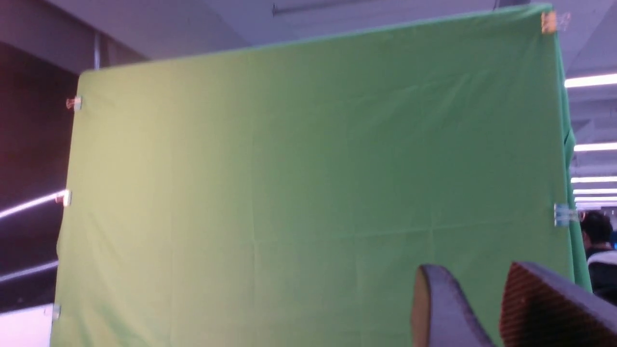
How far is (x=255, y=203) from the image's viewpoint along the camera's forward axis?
2.664 feet

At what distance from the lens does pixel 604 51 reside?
2.259m

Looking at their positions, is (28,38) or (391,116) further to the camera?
(28,38)

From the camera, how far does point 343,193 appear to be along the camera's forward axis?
2.497 ft

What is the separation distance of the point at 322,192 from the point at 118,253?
44.4cm

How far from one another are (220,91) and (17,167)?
0.976 meters

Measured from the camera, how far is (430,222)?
71.0 cm

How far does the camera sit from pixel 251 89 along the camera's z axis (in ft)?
2.778

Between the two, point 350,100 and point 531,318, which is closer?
point 531,318

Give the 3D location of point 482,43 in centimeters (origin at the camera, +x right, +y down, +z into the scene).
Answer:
(26.8, -22.5, 71.5)

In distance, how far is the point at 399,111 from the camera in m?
0.747

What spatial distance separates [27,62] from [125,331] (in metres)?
1.192

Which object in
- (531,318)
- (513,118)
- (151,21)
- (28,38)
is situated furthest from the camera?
(151,21)

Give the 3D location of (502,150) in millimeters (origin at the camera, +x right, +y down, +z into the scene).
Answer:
(290, -49, 688)

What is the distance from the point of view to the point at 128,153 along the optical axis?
92.0 cm

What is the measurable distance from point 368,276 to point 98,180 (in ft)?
2.001

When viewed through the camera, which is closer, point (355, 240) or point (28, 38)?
point (355, 240)

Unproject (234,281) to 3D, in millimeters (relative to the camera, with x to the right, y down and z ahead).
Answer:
(-151, 184, 802)

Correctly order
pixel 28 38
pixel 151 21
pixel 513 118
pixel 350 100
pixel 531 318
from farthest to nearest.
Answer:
pixel 151 21, pixel 28 38, pixel 350 100, pixel 513 118, pixel 531 318

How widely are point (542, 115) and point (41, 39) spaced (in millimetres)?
1752

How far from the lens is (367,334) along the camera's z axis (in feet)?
2.359

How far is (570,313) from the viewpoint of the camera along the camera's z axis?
0.085m

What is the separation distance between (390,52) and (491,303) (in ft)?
1.457
